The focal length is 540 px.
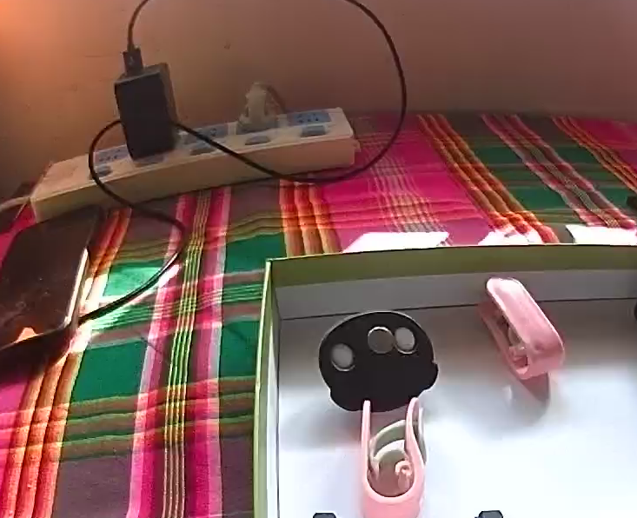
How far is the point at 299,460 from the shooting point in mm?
188

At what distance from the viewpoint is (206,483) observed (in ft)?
0.613

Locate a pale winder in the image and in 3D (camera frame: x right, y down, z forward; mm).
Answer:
(393, 470), at (25, 71, 170)

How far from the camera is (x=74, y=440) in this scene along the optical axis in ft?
0.689

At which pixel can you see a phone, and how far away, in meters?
(30, 301), 0.281 meters

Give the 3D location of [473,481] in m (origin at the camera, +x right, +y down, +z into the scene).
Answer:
(0.055, 0.079, 0.174)

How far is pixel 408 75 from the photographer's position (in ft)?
1.624

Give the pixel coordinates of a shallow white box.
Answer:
(266, 409)

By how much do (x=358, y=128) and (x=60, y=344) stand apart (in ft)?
1.044

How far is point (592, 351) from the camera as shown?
0.222 meters

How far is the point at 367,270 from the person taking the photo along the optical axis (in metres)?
0.240

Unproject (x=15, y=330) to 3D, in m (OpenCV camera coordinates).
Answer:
(-0.168, 0.028, 0.260)

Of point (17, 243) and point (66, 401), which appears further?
point (17, 243)

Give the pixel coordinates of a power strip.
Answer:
(197,157)

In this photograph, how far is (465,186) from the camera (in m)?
0.371

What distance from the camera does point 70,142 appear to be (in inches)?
19.36

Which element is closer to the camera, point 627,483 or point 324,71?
point 627,483

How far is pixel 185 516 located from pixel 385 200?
0.236 meters

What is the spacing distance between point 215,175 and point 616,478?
1.078ft

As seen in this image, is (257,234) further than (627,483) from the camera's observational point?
Yes

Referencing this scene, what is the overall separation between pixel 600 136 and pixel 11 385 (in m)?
0.519
